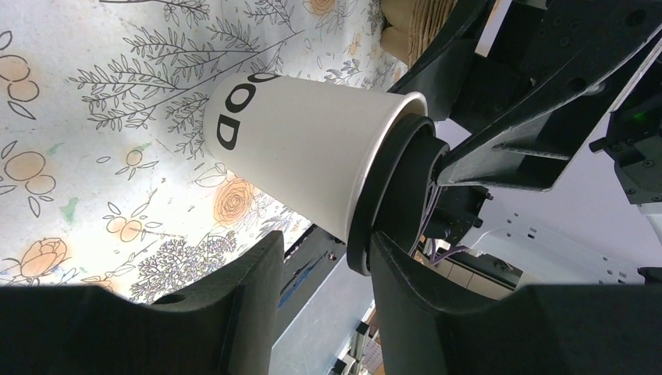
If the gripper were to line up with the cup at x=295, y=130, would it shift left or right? left
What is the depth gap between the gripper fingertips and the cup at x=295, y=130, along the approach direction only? roughly 4.3 cm
